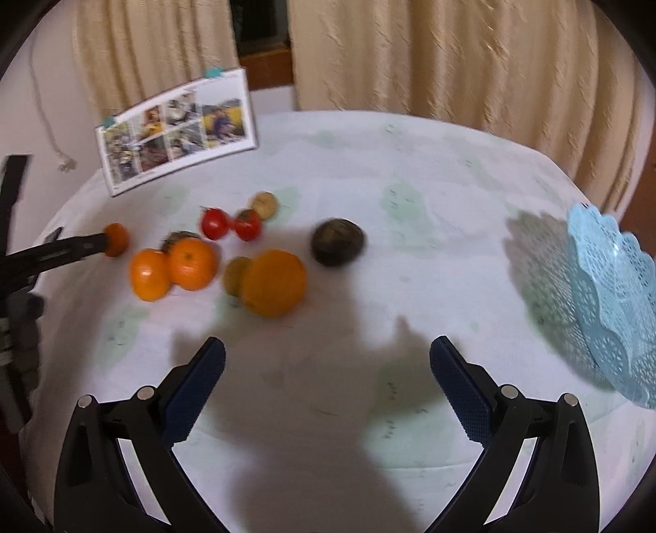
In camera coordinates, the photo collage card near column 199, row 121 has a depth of 12.2 inches.
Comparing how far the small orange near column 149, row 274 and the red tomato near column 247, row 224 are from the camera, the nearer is the small orange.
